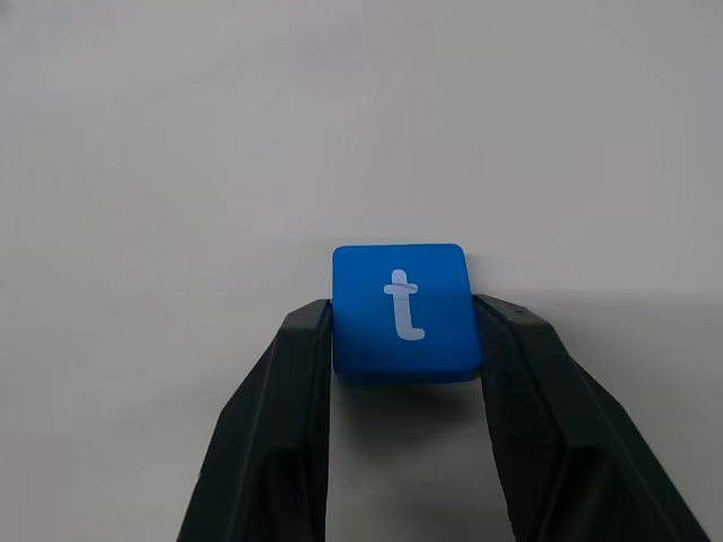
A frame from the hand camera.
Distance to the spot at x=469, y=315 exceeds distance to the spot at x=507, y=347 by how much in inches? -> about 0.8 in
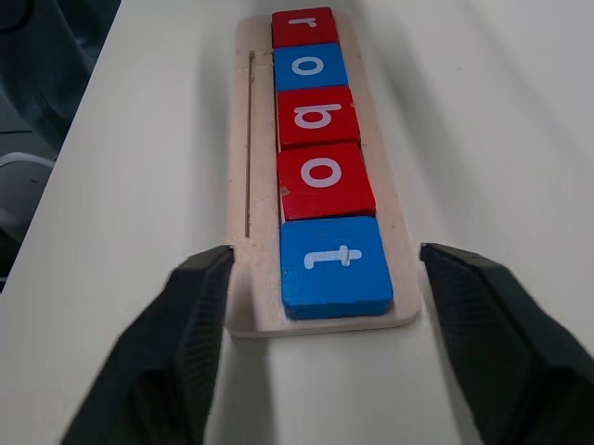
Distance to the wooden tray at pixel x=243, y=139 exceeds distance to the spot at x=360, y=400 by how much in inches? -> about 1.9 in
